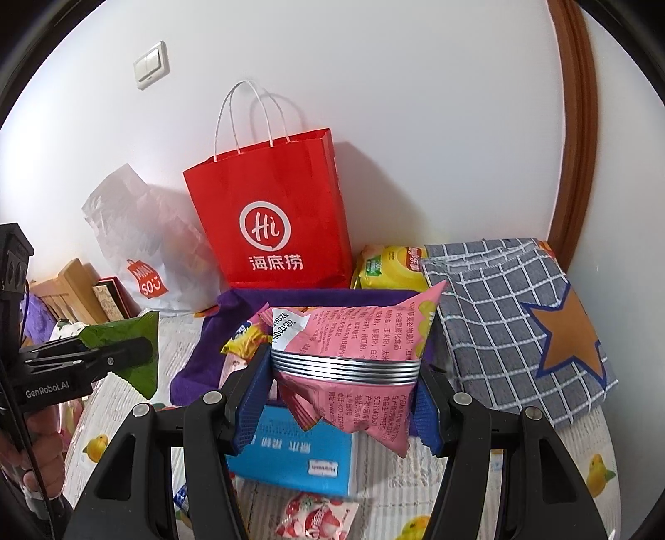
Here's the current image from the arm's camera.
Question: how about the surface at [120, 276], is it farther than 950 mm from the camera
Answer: no

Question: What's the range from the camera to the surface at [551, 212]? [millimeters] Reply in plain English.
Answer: From the lens, the surface at [551, 212] is about 390 mm away.

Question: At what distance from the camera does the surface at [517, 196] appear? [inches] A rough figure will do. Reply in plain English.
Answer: The distance from the camera to the surface at [517, 196] is 15 in.

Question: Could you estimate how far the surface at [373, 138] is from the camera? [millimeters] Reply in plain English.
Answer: The z-distance from the camera to the surface at [373, 138] is 367 mm.

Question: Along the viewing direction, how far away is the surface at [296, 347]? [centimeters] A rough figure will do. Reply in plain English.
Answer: The distance from the camera to the surface at [296, 347] is 10 cm.

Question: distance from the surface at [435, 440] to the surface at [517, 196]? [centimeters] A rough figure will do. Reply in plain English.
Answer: As the crow flies, the surface at [435, 440] to the surface at [517, 196] is 51 cm.

